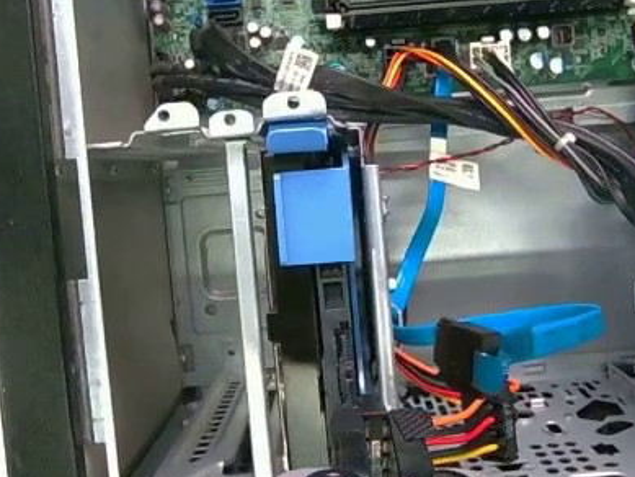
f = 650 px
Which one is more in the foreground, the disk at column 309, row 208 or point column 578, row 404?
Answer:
The disk at column 309, row 208.
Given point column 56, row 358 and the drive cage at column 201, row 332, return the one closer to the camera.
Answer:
It looks like point column 56, row 358 is nearer.
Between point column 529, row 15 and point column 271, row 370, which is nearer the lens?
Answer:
It's point column 271, row 370.
